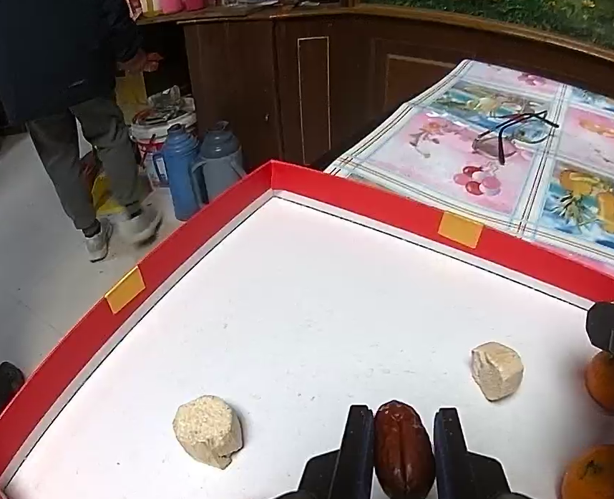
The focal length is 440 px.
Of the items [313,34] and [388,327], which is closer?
[388,327]

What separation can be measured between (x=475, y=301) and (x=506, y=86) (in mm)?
404

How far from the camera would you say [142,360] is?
0.680 feet

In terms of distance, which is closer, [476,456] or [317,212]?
[476,456]

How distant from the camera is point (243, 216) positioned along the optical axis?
11.24 inches

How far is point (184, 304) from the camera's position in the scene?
0.769 feet

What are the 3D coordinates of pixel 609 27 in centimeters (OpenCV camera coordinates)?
(81.0, -68.5, 93.6)

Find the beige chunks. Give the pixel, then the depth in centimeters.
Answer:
[208, 430], 15.9 centimeters

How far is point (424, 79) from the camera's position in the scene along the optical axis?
1263 millimetres

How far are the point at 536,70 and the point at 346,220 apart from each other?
109.1 centimetres

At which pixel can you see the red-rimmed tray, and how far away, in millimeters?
(49, 380), 179 millimeters

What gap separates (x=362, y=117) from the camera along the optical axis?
1.468 meters

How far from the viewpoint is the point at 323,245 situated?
10.50 inches

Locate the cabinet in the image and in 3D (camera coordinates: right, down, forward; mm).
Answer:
(293, 85), at (-63, -545, 1408)

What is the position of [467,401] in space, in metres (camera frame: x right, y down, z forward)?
(0.071, 0.068, 0.179)

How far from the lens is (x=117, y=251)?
62.87 inches

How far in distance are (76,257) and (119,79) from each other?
857mm

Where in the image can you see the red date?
(403, 459)

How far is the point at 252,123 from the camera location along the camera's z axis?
1531 millimetres

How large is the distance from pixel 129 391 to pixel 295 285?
105 millimetres

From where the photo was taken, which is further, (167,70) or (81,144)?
(81,144)
